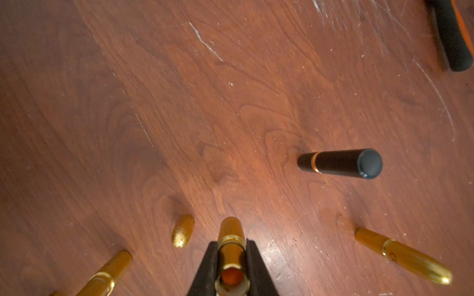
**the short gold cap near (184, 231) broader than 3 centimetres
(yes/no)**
no

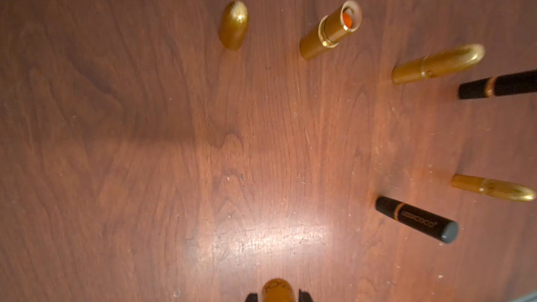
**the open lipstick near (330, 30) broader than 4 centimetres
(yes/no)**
no

